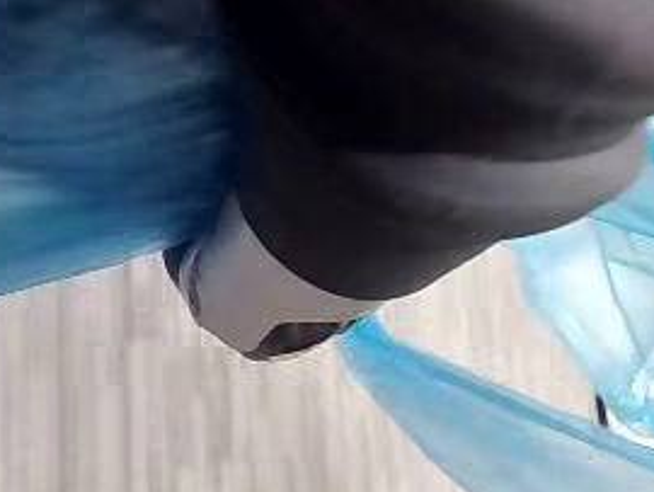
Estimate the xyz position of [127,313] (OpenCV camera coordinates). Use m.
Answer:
(-0.261, 0.087, 0.928)

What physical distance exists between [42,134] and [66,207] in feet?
0.035

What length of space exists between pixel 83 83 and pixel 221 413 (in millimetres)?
1035

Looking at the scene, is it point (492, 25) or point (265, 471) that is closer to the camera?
point (492, 25)

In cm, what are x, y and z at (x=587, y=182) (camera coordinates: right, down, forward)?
(2.5, -0.6, 7.3)

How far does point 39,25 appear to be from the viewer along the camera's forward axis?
2.74 inches

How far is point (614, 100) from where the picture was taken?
0.207ft

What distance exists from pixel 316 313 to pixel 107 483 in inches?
33.91

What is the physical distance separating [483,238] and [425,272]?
0.011 meters

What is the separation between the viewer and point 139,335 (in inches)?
37.05

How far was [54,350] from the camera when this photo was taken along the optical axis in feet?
2.701

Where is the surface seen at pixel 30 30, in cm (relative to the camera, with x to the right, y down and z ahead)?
(-3.0, -2.2, 7.0)

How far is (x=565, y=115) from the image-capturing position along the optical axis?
0.063 m

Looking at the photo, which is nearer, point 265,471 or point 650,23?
point 650,23

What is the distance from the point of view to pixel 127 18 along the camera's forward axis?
72 millimetres

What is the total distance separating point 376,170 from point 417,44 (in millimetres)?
14

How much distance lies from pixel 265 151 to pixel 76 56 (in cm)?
2.2

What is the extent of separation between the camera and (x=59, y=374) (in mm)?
827

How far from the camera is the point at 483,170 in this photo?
6.9 centimetres

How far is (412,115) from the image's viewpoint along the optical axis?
6.4cm
